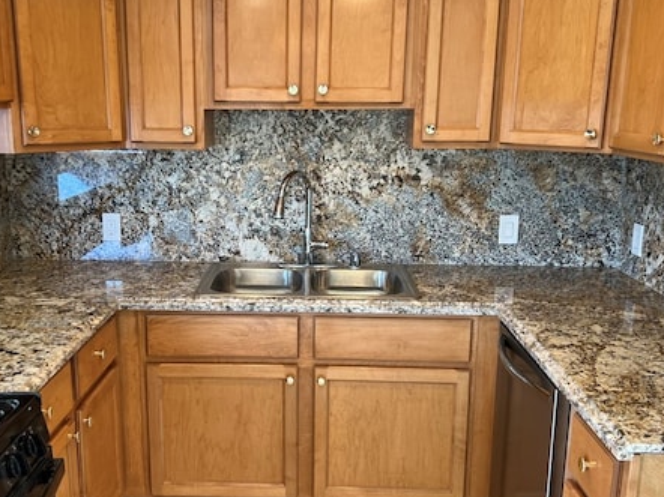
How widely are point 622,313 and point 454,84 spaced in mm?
976

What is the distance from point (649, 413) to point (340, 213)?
161cm

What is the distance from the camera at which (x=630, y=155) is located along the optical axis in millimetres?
2215

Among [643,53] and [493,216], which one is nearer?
[643,53]

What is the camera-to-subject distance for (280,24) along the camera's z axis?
2.51 metres

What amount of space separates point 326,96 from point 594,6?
0.93 m

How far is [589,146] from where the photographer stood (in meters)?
2.41

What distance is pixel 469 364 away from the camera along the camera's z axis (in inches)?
97.9

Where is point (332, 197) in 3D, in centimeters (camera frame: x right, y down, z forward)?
(0, -21, 292)

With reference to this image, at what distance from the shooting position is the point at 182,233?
2.93 meters

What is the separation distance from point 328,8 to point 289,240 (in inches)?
37.7

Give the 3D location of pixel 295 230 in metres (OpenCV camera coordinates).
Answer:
(-0.16, -0.08, 2.95)

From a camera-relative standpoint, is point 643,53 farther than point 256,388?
No

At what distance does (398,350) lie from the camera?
8.14ft

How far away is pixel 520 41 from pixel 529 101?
21 cm

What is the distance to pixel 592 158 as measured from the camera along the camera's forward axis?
288 cm

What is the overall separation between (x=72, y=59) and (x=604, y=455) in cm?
205

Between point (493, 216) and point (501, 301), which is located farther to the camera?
point (493, 216)

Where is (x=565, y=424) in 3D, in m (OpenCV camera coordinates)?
(0.58, 0.44, 1.78)

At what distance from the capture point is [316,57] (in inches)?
99.7

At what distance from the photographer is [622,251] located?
9.59ft
